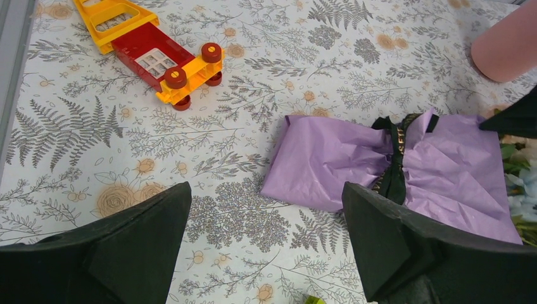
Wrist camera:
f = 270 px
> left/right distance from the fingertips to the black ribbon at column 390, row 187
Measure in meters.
Right: 0.167m.
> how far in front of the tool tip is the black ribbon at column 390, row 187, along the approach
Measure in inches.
4.9in.
